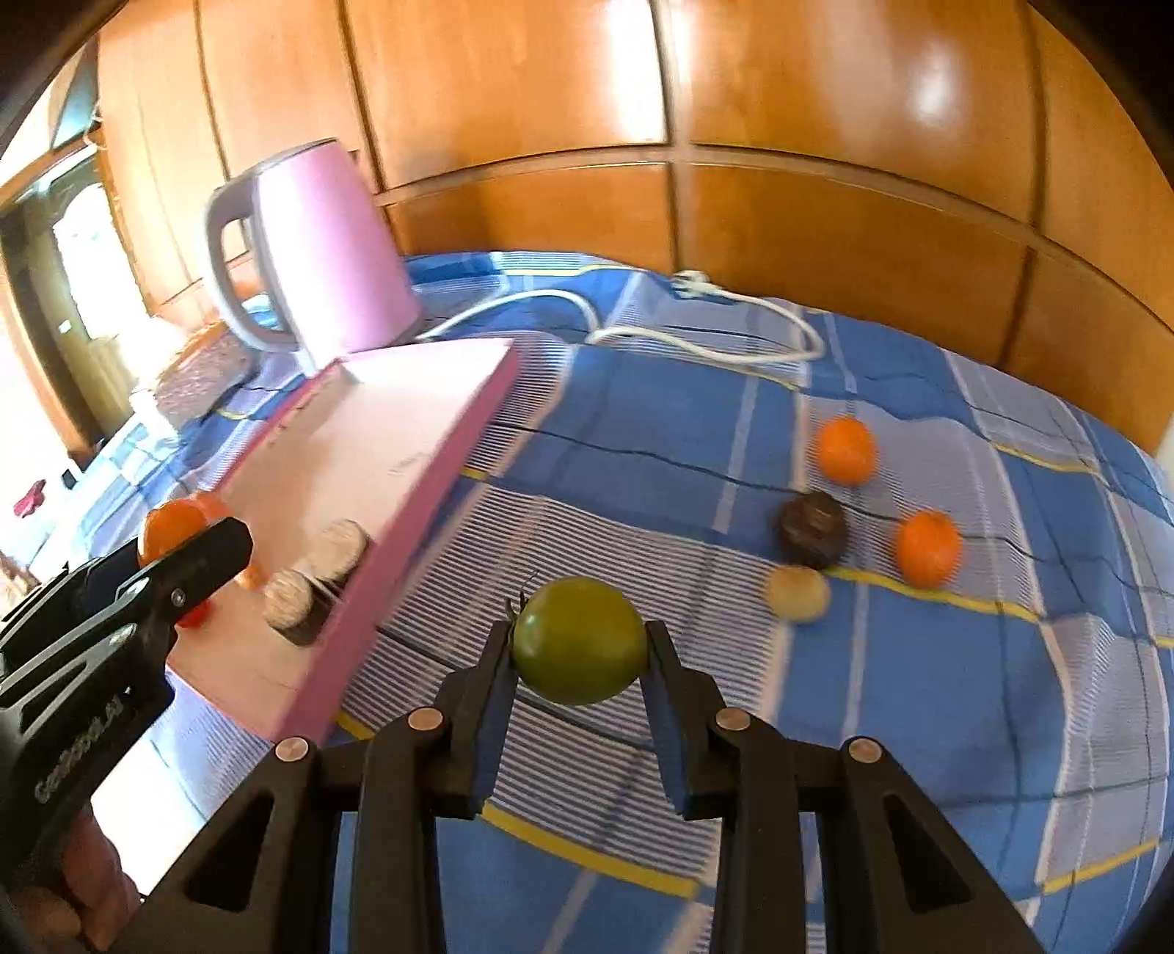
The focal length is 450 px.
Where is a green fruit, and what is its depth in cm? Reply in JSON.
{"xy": [580, 643], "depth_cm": 9.8}
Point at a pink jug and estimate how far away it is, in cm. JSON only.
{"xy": [336, 282], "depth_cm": 32.0}
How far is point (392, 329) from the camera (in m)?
0.377
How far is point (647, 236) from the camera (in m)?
0.397
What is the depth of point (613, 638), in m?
0.099
